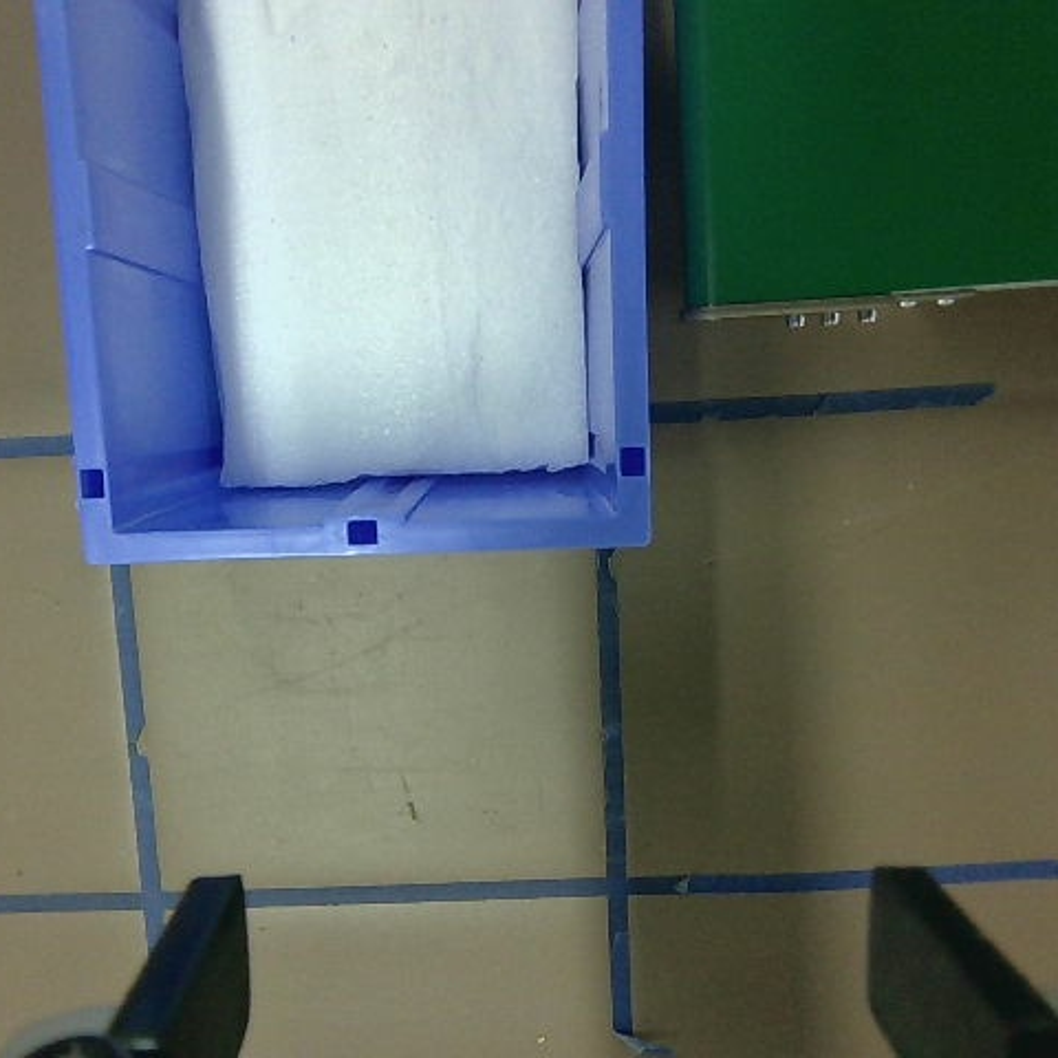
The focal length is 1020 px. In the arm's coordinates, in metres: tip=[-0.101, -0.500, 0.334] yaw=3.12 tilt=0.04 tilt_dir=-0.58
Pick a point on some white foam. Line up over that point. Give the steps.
White foam: pixel (389, 142)
Going straight down, the gripper lands at: (525, 585)
Offset right in the image ~ -0.055 m
Offset up in the image ~ 0.200 m
Image right, in the arm's axes = (cos(yaw), sin(yaw)) = (cos(3.12), sin(3.12)) = (-1.000, 0.022)
Image up, in the arm's axes = (-sin(yaw), cos(yaw)) = (-0.022, -1.000)
Move = offset right * image right + offset up * image up = -0.055 * (-1.000, 0.022) + 0.200 * (-0.022, -1.000) = (0.051, -0.201) m
New position = tip + move = (-0.101, -0.500) + (0.051, -0.201) = (-0.050, -0.701) m
Distance to move = sqrt(0.051**2 + (-0.201)**2) = 0.207 m
Lined up before moving (within 0.02 m)? 0.207 >= 0.02, so no
